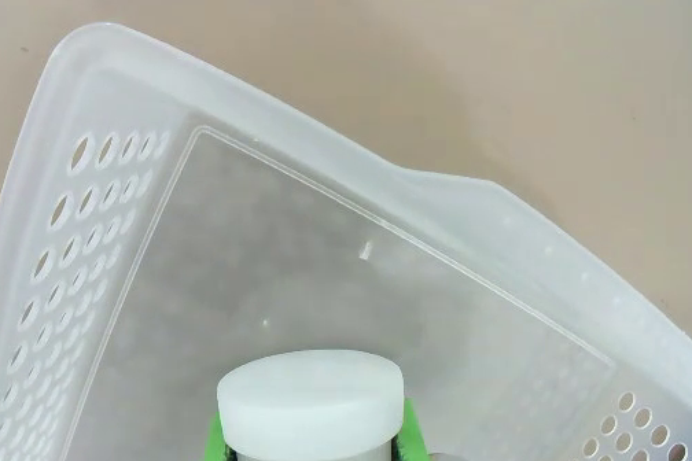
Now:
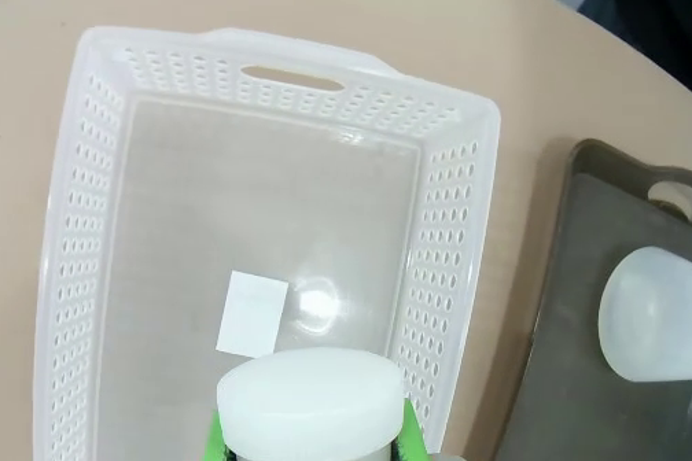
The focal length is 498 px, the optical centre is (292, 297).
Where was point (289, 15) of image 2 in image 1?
[556, 69]
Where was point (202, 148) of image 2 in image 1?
[310, 266]
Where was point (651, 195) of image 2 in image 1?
out of view
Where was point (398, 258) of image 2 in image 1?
out of view
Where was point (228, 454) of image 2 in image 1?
on the gripper
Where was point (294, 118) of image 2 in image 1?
[488, 271]
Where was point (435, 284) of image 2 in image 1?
out of view
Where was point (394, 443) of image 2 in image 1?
on the gripper
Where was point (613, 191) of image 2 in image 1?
out of view
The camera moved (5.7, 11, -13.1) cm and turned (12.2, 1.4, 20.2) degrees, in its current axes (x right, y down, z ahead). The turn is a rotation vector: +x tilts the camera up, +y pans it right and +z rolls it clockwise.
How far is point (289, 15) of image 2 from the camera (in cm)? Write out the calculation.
Same point in image 1: (556, 69)
Lens distortion: too large to triangulate
Depth ≈ 27.9 cm
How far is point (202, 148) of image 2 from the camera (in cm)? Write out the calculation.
Same point in image 1: (310, 266)
Lens distortion: small
With the camera's turn undone = (310, 266) rotated by (-12.2, -1.4, -20.2) degrees = (305, 368)
Parallax in y = 368 - 148 = 220 px
Pixels from centre = 368 - 297 = 71 px
Depth = (focal length * move down - pixels from centre * move ahead) / parallax = (498 * 11 - 71 * (-13.1)) / 220 = (5478 - (-930.1)) / 220 = 6408.1 / 220 = 29.1 cm
